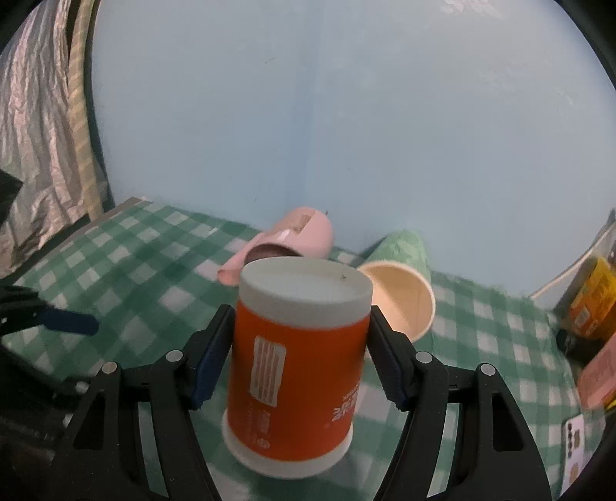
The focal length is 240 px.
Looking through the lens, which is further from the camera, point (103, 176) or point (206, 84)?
point (103, 176)

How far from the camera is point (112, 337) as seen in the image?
0.166 meters

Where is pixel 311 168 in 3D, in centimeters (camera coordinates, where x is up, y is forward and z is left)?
(10.2, 28.3, -1.5)

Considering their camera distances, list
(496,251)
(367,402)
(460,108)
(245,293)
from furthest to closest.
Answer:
(496,251), (460,108), (367,402), (245,293)

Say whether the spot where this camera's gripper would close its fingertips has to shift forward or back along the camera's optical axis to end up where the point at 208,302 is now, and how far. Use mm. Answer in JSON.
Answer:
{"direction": "forward", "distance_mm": 97}

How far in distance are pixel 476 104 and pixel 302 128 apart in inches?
8.41

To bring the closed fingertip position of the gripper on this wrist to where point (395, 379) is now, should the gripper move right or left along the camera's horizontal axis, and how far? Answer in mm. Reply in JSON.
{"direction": "right", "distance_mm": 32}

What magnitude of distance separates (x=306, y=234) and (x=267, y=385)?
158 millimetres

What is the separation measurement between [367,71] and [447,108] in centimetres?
9.7

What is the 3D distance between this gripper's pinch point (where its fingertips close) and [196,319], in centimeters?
12.9

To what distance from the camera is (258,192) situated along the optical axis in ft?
1.062

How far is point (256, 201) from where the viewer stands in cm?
33.2

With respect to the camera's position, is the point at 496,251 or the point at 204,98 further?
the point at 204,98

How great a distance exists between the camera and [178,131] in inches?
12.16

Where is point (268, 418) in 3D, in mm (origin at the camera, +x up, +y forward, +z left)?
(-67, 77, 12)

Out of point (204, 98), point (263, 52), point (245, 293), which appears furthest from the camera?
point (204, 98)

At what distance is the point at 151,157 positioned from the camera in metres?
0.353

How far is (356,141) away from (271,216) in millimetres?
159

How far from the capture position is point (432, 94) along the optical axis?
187 mm

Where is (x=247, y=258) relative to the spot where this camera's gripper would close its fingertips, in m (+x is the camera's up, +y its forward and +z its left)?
(0.029, 0.092, 0.050)

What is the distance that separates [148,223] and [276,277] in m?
0.342

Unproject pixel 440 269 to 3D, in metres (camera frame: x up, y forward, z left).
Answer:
(-0.026, 0.294, -0.200)

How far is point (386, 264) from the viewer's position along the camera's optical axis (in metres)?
0.175

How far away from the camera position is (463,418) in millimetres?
52

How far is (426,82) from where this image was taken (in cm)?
18.2

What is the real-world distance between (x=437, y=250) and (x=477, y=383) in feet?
0.862

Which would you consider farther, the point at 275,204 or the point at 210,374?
the point at 275,204
